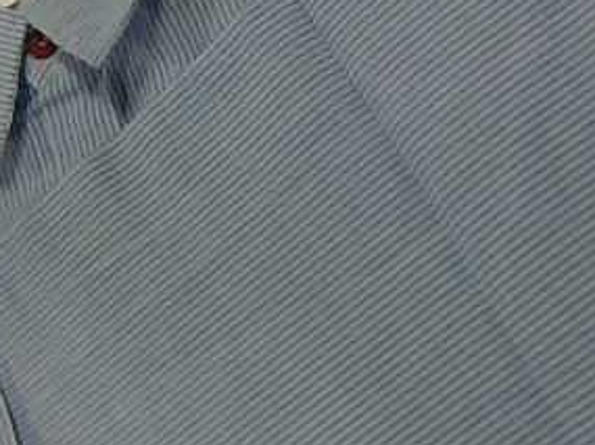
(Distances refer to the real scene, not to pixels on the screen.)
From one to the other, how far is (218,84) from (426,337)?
0.103 meters

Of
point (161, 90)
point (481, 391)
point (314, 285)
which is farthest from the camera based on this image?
point (161, 90)

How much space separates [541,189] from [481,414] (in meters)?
0.063

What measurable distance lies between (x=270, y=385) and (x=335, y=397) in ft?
0.068

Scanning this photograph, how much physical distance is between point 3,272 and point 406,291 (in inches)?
5.49

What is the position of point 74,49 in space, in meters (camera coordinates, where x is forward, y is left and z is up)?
(0.308, 0.071, 0.055)

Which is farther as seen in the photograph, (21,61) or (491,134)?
(21,61)

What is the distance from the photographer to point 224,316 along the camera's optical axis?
299 millimetres

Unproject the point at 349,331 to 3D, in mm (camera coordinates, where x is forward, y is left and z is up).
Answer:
(282, -15, -31)

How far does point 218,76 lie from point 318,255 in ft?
0.217

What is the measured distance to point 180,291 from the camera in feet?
0.999

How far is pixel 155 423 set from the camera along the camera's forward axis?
302 mm

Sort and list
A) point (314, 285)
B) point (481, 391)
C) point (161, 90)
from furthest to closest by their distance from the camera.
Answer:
1. point (161, 90)
2. point (314, 285)
3. point (481, 391)

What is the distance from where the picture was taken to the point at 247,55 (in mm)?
299

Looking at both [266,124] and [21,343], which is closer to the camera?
[266,124]

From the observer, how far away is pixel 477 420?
0.260 meters

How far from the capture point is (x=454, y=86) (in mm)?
275

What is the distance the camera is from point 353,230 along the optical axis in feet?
0.935

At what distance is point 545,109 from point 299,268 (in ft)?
0.282

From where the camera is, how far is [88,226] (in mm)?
318

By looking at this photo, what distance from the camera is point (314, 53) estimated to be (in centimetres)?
29.3

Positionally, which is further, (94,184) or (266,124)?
(94,184)

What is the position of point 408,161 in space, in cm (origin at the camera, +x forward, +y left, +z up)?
(28.2, -3.3, 1.8)
